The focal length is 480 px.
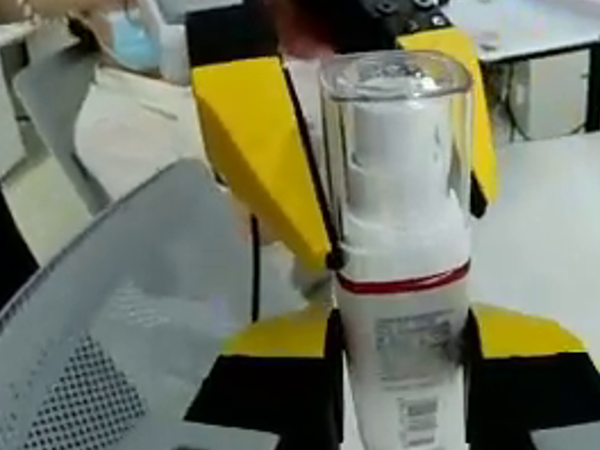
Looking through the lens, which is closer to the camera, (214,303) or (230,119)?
(230,119)

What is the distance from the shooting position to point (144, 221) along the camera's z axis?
0.263m

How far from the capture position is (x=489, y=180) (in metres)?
0.101

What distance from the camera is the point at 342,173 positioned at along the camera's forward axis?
9.1 centimetres

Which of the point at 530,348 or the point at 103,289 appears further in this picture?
the point at 103,289

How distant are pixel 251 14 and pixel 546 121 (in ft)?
7.327

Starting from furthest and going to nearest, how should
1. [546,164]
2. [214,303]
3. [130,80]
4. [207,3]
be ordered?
[130,80]
[546,164]
[214,303]
[207,3]

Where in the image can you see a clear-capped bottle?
[396,232]

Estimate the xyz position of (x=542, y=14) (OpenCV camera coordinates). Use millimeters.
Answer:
(372, -318, 623)

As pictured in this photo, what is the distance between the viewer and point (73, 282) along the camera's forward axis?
22.0 cm

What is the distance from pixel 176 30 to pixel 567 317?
0.340 m

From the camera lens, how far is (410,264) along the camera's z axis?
93 millimetres

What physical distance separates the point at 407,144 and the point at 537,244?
380 mm

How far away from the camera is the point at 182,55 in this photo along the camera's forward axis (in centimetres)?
11.6

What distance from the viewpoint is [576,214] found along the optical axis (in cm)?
42.5

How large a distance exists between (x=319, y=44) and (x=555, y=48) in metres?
0.517

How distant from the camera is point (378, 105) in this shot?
0.081 m

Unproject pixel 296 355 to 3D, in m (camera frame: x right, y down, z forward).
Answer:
(-0.002, 0.027, 0.096)
